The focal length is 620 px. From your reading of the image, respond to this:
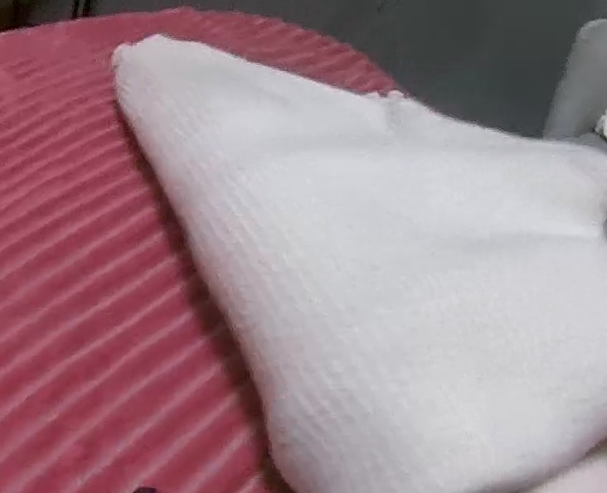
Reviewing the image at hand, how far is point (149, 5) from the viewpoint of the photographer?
1.349m

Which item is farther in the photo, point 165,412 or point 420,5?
point 420,5

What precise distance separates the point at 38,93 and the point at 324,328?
25.1cm

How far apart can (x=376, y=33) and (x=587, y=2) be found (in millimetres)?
404

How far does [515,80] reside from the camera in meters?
1.068

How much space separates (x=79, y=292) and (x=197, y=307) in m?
0.044

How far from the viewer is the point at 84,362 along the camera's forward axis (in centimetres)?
19.1

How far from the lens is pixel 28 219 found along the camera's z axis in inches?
9.33

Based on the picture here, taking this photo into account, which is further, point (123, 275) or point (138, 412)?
point (123, 275)

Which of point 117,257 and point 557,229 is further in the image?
point 117,257

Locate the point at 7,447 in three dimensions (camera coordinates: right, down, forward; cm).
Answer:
(-8.6, 5.5, 15.8)

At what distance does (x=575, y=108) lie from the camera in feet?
2.630

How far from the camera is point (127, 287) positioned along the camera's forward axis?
22.2 centimetres

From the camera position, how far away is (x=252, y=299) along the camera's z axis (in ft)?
0.525

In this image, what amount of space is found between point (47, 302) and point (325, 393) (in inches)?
4.69

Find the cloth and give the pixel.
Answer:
(374, 267)

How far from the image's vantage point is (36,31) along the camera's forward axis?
40.3cm

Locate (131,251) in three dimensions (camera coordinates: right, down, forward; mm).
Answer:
(-67, 1, 238)
